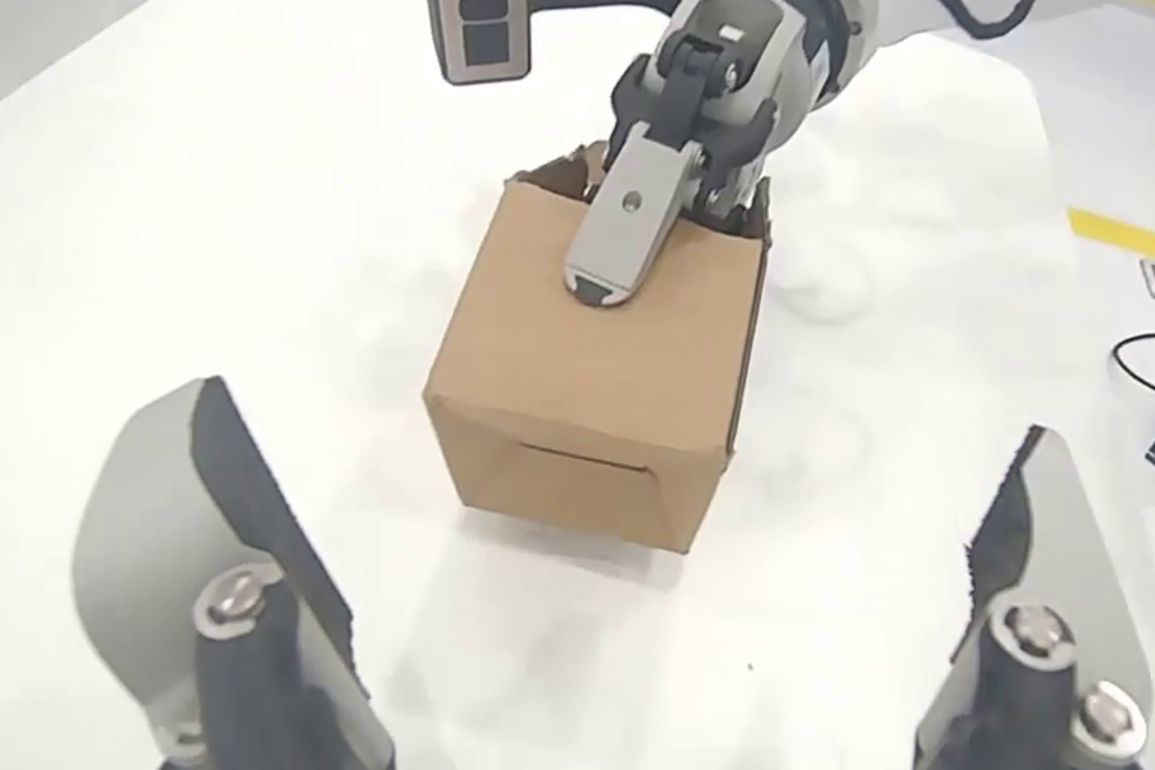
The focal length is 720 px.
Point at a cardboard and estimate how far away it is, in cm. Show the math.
Position in the image: (569, 417)
Edge pixels: (455, 309), (744, 375)
Apparent size = √((744 - 455)² + (375 - 309)²) = 296 px
Physical size ≈ 8.0 cm
Distance = focal length × physical size / apparent size = 720 × 8.0 / 296 = 19.5 cm
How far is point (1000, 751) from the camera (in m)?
0.069
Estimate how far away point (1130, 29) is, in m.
2.367
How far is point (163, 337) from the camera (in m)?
0.284
